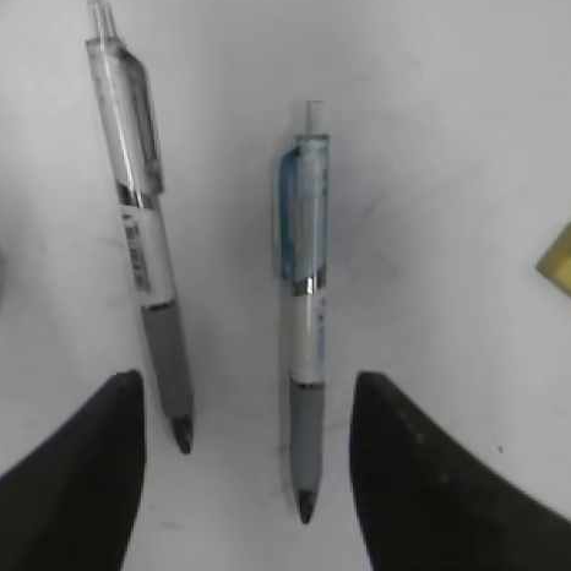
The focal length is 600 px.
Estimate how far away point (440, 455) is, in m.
0.087
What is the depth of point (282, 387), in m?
0.217
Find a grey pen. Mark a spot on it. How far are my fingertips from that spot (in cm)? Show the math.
Where the fingertips would meet: at (245, 412), depth ~ 12.0 cm
Grey pen: at (303, 184), depth ~ 19.3 cm
Forward = object depth - fingertip depth = 19.3 - 12.0 = 7.3 cm
Right of the fingertips ~ 2.0 cm
Down from the fingertips ~ -5.4 cm
Straight-line distance = sqrt(forward**2 + right**2 + down**2) = sqrt(7.3**2 + 2.0**2 + (-5.4)**2) = 9.3 cm
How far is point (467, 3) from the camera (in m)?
0.193
